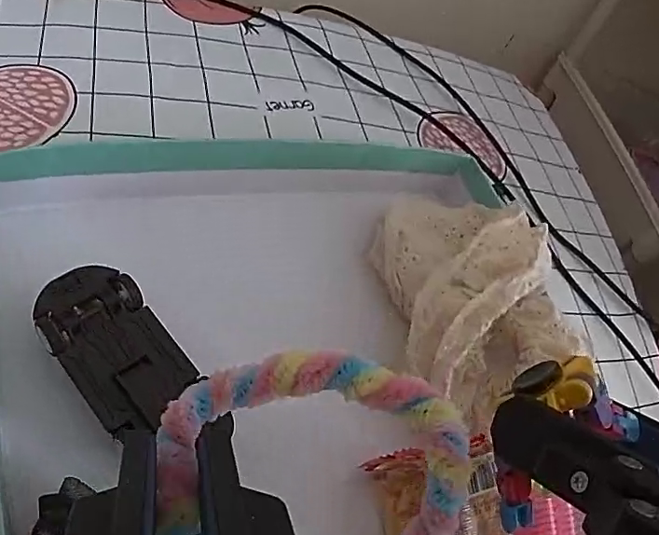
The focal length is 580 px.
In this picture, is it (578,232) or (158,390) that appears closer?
(158,390)

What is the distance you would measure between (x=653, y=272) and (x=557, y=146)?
12.7 cm

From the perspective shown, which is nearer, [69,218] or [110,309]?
[110,309]

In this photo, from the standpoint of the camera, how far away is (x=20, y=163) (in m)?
0.18

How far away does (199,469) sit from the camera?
0.339 feet

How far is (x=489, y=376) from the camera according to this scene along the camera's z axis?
22.6 centimetres

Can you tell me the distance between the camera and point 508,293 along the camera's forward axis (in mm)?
217

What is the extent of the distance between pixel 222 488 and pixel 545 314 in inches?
6.79

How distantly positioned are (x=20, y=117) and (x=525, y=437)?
0.785 feet

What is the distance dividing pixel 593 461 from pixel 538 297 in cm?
11.8

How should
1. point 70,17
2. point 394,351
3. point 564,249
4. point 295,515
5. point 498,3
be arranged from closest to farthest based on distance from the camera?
point 295,515
point 394,351
point 70,17
point 564,249
point 498,3

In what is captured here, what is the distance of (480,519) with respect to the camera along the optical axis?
18.1 cm

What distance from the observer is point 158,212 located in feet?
0.72

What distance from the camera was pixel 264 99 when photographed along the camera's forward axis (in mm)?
296

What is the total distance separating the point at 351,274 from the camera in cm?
24.5

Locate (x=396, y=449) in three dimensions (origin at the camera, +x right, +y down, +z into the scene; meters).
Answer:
(0.028, 0.067, 0.210)

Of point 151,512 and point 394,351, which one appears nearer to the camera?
point 151,512

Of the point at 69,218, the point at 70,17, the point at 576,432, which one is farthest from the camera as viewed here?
the point at 70,17

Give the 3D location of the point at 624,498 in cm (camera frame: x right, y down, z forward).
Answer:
(6.6, 4.6, 10.4)

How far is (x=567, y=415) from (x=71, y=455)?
0.15m

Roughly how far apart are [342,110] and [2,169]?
19.3 cm

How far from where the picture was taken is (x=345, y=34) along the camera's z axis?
36.8 centimetres

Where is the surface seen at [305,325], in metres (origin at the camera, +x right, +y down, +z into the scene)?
(-0.009, 0.022, 0.222)
